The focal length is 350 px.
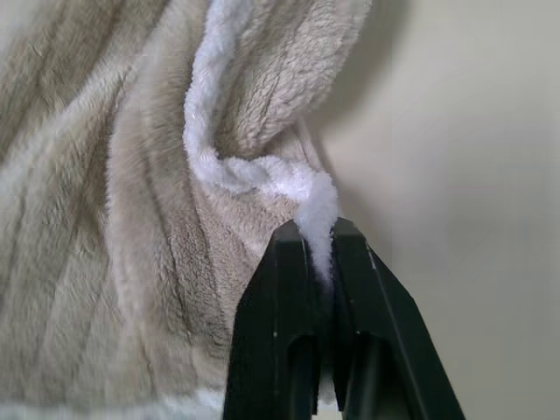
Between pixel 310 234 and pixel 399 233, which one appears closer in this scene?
pixel 310 234

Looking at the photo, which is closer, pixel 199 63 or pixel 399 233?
pixel 199 63

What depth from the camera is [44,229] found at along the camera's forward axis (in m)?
0.091

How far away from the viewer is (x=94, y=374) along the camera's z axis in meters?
0.095

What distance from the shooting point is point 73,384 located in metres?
0.095

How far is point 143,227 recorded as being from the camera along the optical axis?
0.093 m

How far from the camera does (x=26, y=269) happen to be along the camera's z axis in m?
0.091

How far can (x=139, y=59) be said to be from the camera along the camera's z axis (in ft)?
0.311

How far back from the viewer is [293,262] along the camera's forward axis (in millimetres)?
70

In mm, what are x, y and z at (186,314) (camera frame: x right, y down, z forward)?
(-24, 29, 94)

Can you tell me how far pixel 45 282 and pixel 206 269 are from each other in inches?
1.69

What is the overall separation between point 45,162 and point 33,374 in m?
0.057

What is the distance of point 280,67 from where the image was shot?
0.295 ft

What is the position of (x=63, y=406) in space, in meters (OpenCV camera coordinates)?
(-0.060, 0.056, 0.097)

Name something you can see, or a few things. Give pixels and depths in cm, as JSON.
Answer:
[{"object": "white edging", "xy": [317, 211], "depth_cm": 8.4}]

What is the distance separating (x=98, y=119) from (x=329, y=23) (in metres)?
0.068
